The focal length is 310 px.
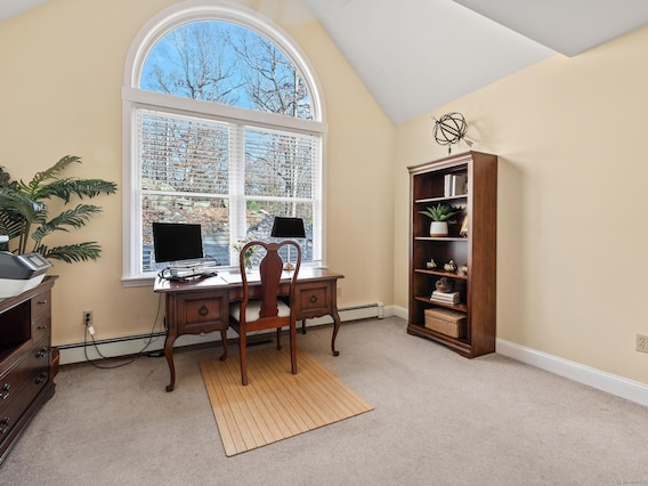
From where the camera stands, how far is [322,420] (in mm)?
1851

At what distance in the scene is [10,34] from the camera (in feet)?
7.50

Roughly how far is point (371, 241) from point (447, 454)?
2.58 meters

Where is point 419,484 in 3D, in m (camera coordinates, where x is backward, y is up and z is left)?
(-1.41, -1.07, -0.42)

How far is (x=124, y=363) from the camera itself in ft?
8.35

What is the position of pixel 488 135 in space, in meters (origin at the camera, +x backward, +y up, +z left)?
(-3.05, 1.03, -1.56)

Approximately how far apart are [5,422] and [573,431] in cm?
296

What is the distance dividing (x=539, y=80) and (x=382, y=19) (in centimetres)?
155

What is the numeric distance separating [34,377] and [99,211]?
52.1 inches

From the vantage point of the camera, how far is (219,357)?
271cm

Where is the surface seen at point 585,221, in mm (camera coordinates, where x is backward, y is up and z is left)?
(-2397, 156, -1932)

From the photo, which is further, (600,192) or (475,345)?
(475,345)

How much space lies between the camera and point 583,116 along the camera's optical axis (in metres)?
2.41

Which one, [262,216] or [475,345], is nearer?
[475,345]

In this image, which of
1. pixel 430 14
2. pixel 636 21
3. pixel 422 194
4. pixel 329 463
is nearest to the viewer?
pixel 329 463

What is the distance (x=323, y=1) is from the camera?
10.9 ft

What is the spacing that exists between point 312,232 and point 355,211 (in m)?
0.61

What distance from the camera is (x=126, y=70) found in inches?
104

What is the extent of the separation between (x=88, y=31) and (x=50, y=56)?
0.37 meters

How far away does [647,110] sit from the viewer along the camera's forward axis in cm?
211

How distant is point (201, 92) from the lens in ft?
9.86

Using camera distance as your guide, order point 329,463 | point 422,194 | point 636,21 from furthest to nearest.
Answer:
point 422,194 > point 636,21 > point 329,463

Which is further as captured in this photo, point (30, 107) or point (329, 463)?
point (30, 107)
